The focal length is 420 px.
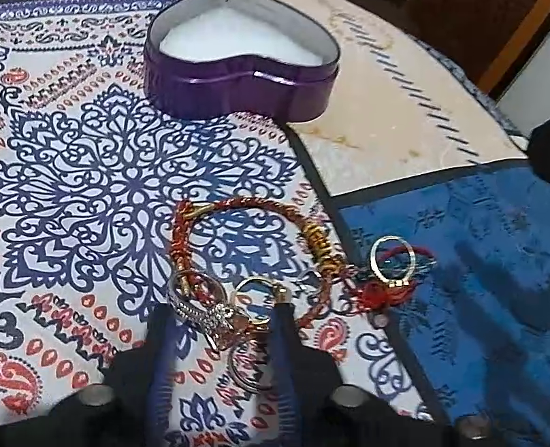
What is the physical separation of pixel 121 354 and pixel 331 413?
4.9cm

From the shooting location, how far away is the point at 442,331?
0.513ft

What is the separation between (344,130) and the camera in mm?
214

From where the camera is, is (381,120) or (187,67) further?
(381,120)

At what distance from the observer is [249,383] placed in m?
0.13

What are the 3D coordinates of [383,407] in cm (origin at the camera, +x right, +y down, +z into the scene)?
(2.3, 3.7, 7.7)

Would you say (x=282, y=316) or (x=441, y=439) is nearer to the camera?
(x=441, y=439)

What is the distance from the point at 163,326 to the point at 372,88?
199 mm

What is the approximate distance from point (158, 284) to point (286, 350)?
60 millimetres

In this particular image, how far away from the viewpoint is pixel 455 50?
1746 mm

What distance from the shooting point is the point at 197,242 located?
0.510 ft

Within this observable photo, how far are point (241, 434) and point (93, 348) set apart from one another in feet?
0.17

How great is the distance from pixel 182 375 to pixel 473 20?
2.02 meters

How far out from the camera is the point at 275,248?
0.533 feet

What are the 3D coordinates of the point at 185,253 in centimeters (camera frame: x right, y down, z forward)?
(-3.3, 1.1, 15.1)

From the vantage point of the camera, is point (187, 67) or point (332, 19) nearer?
point (187, 67)

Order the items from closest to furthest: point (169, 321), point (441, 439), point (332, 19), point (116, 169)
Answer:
point (441, 439) → point (169, 321) → point (116, 169) → point (332, 19)

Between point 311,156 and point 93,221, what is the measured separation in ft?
0.34

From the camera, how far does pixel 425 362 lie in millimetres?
145

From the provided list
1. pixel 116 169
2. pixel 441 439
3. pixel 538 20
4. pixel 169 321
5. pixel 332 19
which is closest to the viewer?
pixel 441 439

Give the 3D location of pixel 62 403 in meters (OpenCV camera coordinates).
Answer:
(-0.041, 0.036, 0.069)

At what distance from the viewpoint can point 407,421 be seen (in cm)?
7.5

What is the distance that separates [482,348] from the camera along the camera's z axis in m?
0.15
